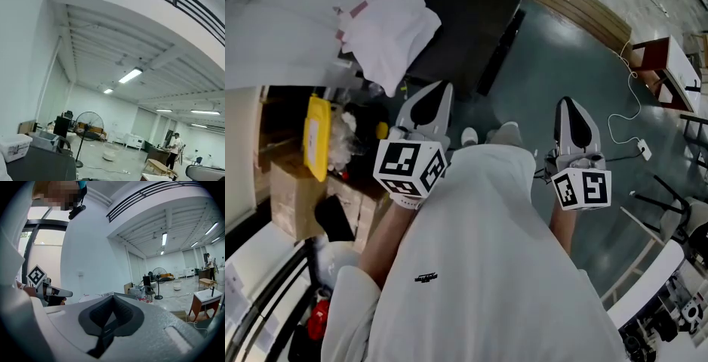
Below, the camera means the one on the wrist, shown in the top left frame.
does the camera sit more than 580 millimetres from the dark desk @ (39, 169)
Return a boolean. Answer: False
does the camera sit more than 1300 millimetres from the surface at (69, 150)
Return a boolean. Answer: True
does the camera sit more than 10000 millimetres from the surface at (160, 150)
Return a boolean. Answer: False
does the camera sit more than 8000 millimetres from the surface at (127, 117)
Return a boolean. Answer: False
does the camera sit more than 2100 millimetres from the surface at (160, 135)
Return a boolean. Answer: True
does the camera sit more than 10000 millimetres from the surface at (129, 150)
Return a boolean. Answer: False
